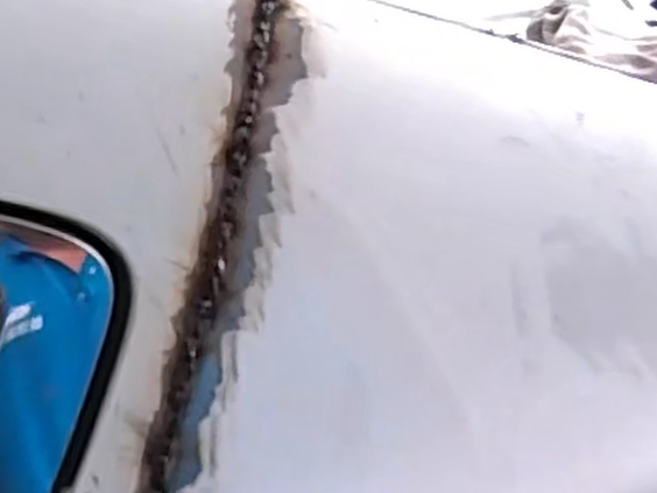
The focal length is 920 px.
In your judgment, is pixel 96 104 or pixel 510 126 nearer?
pixel 96 104

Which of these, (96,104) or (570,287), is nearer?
(96,104)

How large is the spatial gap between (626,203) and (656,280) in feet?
0.17

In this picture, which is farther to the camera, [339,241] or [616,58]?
[616,58]

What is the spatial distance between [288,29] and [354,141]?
0.203ft

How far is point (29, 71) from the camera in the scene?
15.38 inches

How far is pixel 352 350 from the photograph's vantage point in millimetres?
458

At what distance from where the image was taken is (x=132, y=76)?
0.40 metres

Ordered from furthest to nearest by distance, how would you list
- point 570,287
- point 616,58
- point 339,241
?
point 616,58, point 570,287, point 339,241

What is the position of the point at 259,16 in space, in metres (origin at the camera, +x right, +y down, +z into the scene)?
(-0.032, -0.107, 0.422)

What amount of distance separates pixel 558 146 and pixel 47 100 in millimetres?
257

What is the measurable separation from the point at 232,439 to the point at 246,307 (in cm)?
6.7

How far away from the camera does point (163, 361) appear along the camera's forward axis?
0.44m

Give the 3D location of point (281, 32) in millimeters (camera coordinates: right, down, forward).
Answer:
(-22, -101, 426)

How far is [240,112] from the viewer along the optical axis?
420 millimetres

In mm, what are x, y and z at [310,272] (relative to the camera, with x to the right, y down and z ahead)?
(-9, 12, 445)

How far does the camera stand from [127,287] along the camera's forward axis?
425 millimetres

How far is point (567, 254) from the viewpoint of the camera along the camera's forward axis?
0.49 meters

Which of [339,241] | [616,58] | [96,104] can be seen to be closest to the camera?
[96,104]

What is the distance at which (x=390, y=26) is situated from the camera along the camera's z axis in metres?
0.45

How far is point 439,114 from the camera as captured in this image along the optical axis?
455mm

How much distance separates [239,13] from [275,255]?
0.12 meters

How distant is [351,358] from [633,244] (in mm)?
176
